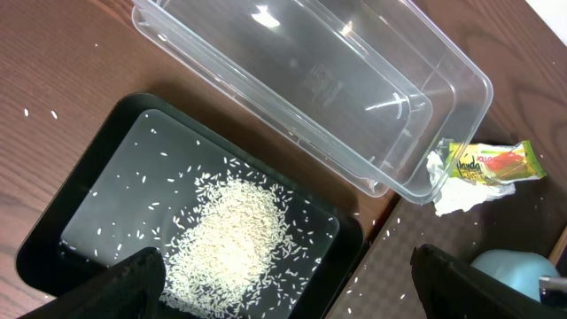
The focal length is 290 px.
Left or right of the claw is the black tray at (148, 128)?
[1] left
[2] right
1
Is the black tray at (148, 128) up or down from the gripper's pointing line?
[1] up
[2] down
2
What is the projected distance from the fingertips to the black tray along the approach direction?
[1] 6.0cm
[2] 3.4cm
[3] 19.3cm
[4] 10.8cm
3
